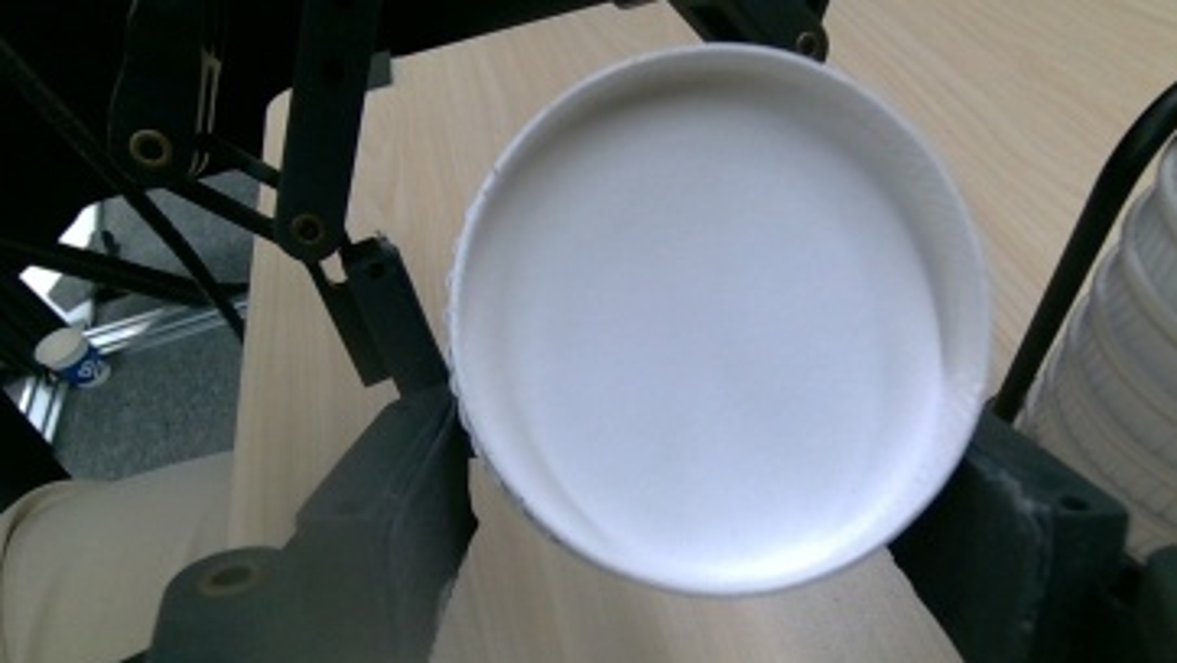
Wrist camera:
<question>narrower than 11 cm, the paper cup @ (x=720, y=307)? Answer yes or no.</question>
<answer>yes</answer>
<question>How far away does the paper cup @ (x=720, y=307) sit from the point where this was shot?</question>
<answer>Estimated at 7.6 cm.</answer>
